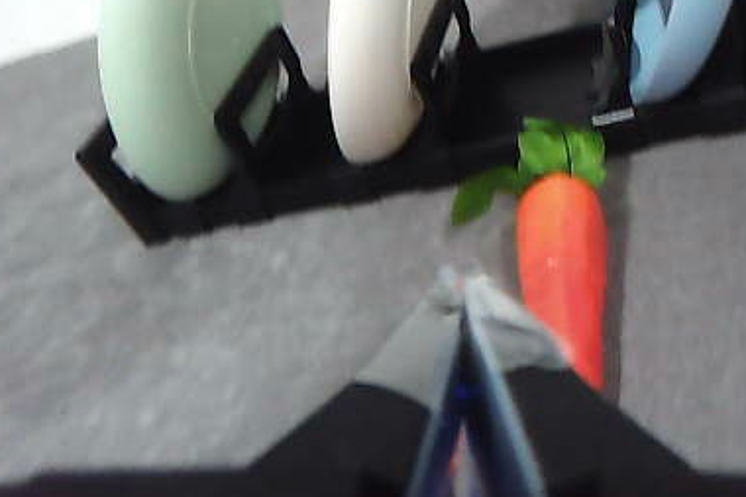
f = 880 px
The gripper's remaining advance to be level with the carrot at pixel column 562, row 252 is 8.4 in.
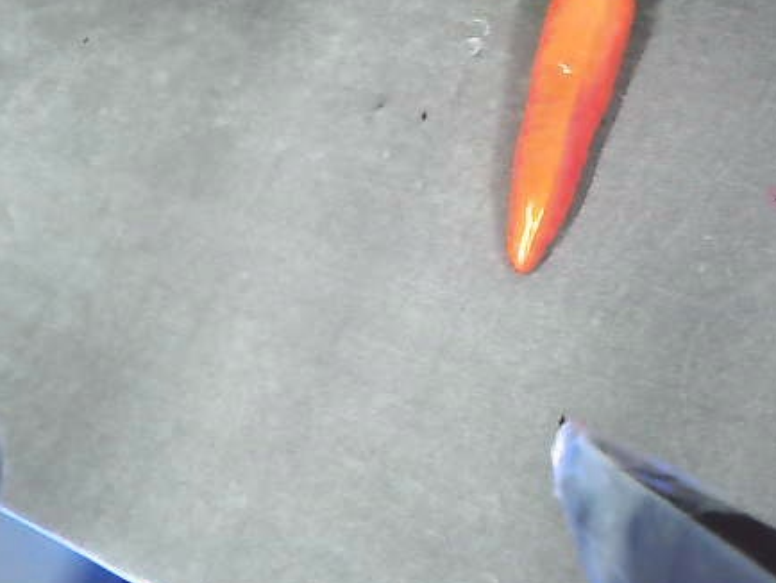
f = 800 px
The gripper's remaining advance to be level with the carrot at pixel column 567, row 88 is 9.7 in.
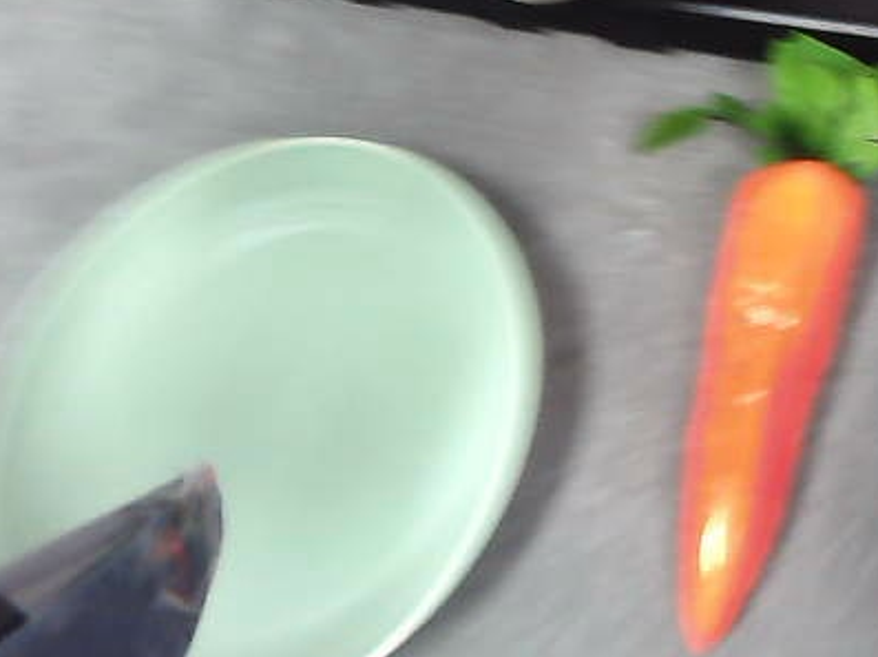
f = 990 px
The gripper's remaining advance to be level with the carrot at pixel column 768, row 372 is 5.4 in.
